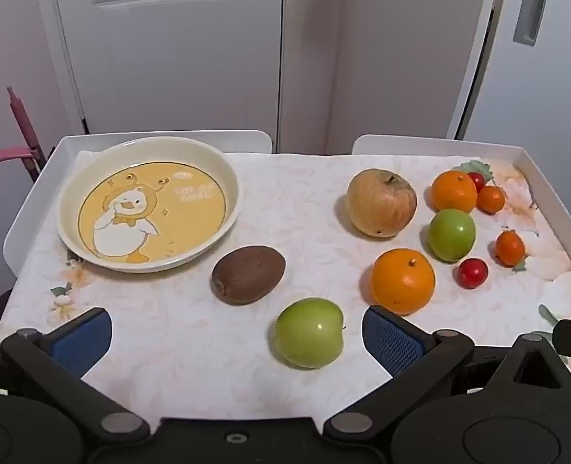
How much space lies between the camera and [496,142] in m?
0.598

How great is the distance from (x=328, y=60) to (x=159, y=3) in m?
0.616

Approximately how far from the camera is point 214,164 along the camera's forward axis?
0.447m

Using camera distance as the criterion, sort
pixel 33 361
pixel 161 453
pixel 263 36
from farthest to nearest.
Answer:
1. pixel 263 36
2. pixel 33 361
3. pixel 161 453

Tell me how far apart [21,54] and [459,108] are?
1.222m

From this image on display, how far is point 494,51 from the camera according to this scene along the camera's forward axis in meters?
0.472

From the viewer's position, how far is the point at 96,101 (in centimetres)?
130.7

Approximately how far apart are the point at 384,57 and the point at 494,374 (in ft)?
2.926

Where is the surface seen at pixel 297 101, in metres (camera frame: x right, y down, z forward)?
(0.051, -0.485, 1.402)

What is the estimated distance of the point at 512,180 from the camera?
50.2 centimetres

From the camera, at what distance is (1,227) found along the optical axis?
3.027ft

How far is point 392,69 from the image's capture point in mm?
793

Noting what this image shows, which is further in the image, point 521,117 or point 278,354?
point 521,117

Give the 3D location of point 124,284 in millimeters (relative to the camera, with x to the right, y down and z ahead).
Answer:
(-153, 51, 350)

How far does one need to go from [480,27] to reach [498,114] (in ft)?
0.525

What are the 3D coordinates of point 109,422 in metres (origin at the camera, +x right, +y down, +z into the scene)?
(-0.030, 0.034, 0.058)

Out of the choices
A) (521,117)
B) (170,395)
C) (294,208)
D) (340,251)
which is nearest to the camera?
(170,395)

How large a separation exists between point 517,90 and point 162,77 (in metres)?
1.158

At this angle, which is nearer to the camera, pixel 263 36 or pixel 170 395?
pixel 170 395

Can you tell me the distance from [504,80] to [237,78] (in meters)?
1.006

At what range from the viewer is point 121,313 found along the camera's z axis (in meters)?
0.329

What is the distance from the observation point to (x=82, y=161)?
17.88 inches

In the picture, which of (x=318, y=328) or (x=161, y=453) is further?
(x=318, y=328)
